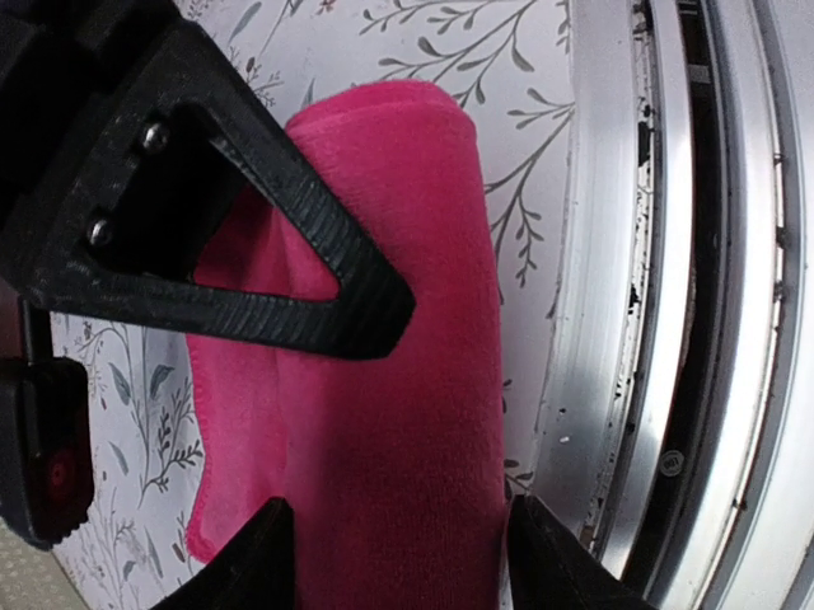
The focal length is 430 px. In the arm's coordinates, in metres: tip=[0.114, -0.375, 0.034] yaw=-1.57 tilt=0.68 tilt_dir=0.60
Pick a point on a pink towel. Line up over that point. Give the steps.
Pink towel: pixel (391, 460)
Where the gripper would land: (404, 518)
Offset right in the picture ≈ 0.005 m (measured in the arm's xy plane; from this camera angle, the point appears left of the landing spot)
Offset up in the picture ≈ 0.020 m
Picture right, in the arm's axes = (cos(yaw), sin(yaw)) = (cos(-1.57), sin(-1.57)) = (0.001, -1.000)
Picture up, in the arm's axes = (-sin(yaw), cos(yaw)) = (1.000, 0.001)
Move = offset right × picture right + offset up × picture up = 0.005 × (0.001, -1.000) + 0.020 × (1.000, 0.001) = (0.020, -0.005) m
New position = tip + move = (0.114, -0.375) + (0.020, -0.005) = (0.134, -0.380) m
Distance to move = √(0.020² + (-0.005)²) = 0.021 m
Already lined up (within 0.02 m)? 0.021 ≥ 0.02, so no
